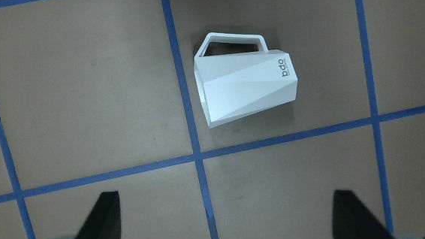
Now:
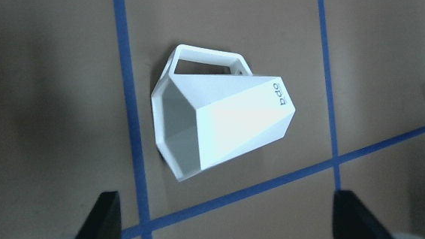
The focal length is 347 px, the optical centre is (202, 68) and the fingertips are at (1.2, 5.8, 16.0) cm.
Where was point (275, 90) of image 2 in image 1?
[279, 65]
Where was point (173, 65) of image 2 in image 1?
[202, 49]
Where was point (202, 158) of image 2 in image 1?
[210, 116]
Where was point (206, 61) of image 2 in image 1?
[235, 41]
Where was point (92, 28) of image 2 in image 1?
[150, 27]
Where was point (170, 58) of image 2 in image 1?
[203, 43]
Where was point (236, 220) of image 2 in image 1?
[269, 159]
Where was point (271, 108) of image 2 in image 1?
[273, 79]
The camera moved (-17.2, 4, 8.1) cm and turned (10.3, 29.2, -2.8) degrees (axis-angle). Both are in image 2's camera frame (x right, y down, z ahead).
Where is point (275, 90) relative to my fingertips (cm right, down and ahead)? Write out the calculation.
Same point in image 1: (279, 65)
Lens distortion: small
Without the rotation = (279, 65) rotated by (-10.3, -29.2, 2.8) degrees = (96, 129)
Shift in x = 96 - 275 = -179 px
Pixels from centre = 96 - 202 = -106 px
Depth = (focal length × move right - pixels from centre × move ahead) / shift = (347 × (-17.2) - (-106) × 8.1) / (-179) = (-5968.4 - (-858.6)) / (-179) = -5109.8 / (-179) = 28.5 cm
Right of the camera = (x - centre x) × depth / focal length = (275 - 202) × 28.5 / 347 = 6.0 cm
Down from the camera = (y - centre y) × depth / focal length = (90 - 68) × 28.5 / 347 = 1.8 cm
Offset = (right, down, depth) - fingertips = (6.0, 1.8, 28.5) - (1.2, 5.8, 16.0) = (4.8, -4.0, 12.5) cm
If I closed now, would that point be between the fingertips? no
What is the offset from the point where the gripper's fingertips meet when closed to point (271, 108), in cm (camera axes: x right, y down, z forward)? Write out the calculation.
Same point in image 1: (273, 79)
Lens distortion: small
Without the rotation = (273, 79) rotated by (-10.3, -29.2, 2.8) degrees = (88, 144)
Shift in x = 88 - 271 = -183 px
Pixels from centre = 88 - 202 = -114 px
Depth = (focal length × move right - pixels from centre × move ahead) / shift = (347 × (-17.2) - (-114) × 8.1) / (-183) = (-5968.4 - (-923.4)) / (-183) = -5045 / (-183) = 27.6 cm
Right of the camera = (x - centre x) × depth / focal length = (271 - 202) × 27.6 / 347 = 5.5 cm
Down from the camera = (y - centre y) × depth / focal length = (108 - 68) × 27.6 / 347 = 3.2 cm
Offset = (right, down, depth) - fingertips = (5.5, 3.2, 27.6) - (1.2, 5.8, 16.0) = (4.3, -2.6, 11.6) cm
If I closed now, would that point be between the fingertips? no
